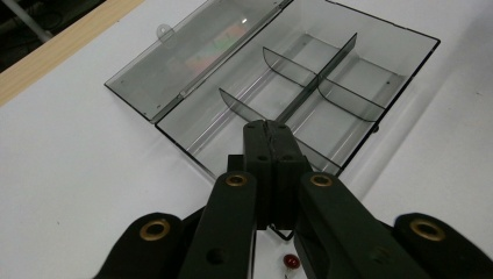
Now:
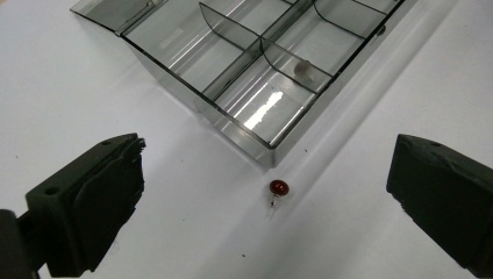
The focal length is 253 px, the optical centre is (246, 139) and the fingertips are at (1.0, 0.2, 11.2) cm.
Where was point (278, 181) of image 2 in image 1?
[291, 256]
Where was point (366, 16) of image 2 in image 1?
[363, 103]
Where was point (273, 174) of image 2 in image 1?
[286, 247]
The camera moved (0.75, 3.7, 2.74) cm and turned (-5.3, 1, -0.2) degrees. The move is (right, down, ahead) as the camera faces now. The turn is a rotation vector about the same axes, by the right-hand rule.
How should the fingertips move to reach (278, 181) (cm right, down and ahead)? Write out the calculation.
Match in image 1: (291, 256)
Lens distortion: small
With the camera's turn undone = (291, 256) rotated by (5.3, -1, 0.2) degrees = (285, 229)
Disparity in y = 229 - 181 = 48 px
Pixels from centre = 229 - 139 = 90 px
Depth = (focal length * move down - pixels from centre * move ahead) / disparity = (253 * 3.7 - 90 * 2.74) / 48 = (936.1 - 246.6) / 48 = 689.5 / 48 = 14.4 cm
Right of the camera = (x - centre x) * depth / focal length = (278 - 246) * 14.4 / 253 = 1.8 cm
Down from the camera = (y - centre y) * depth / focal length = (181 - 139) * 14.4 / 253 = 2.4 cm
From the fingertips = (right, down, depth) - fingertips = (1.8, 2.4, 14.4) - (1.0, 0.2, 11.2) = (0.8, 2.2, 3.2) cm
Between the fingers? no
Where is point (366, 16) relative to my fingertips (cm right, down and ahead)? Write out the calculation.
Match in image 1: (363, 103)
Lens distortion: small
With the camera's turn undone = (363, 103) rotated by (5.3, -1, 0.2) degrees = (360, 80)
Disparity in y = 80 - 16 = 64 px
Pixels from centre = 80 - 139 = -59 px
Depth = (focal length * move down - pixels from centre * move ahead) / disparity = (253 * 3.7 - (-59) * 2.74) / 64 = (936.1 - (-161.66)) / 64 = 1097.76 / 64 = 17.2 cm
Right of the camera = (x - centre x) * depth / focal length = (366 - 246) * 17.2 / 253 = 8.2 cm
Down from the camera = (y - centre y) * depth / focal length = (16 - 139) * 17.2 / 253 = -8.4 cm
From the fingertips = (right, down, depth) - fingertips = (8.2, -8.4, 17.2) - (1.0, 0.2, 11.2) = (7.2, -8.6, 6.0) cm
Between the fingers? no
